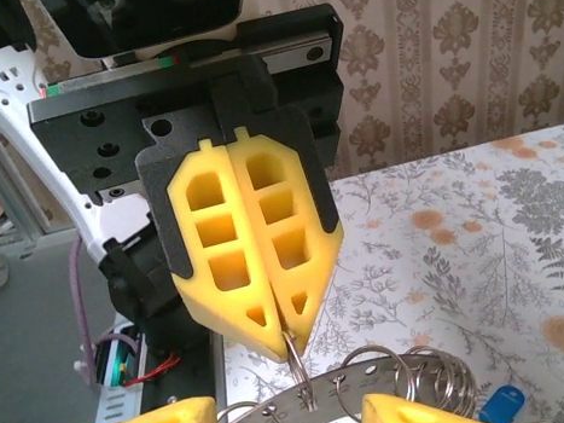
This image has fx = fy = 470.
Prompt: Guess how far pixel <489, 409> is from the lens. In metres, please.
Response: 0.371 m

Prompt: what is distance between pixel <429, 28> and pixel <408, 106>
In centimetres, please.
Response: 11.7 cm

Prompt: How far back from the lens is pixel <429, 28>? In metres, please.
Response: 0.690 m

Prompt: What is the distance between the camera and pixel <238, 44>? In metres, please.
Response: 0.155 m

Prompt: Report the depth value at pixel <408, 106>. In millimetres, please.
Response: 752 mm

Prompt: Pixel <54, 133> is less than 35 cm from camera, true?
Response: yep

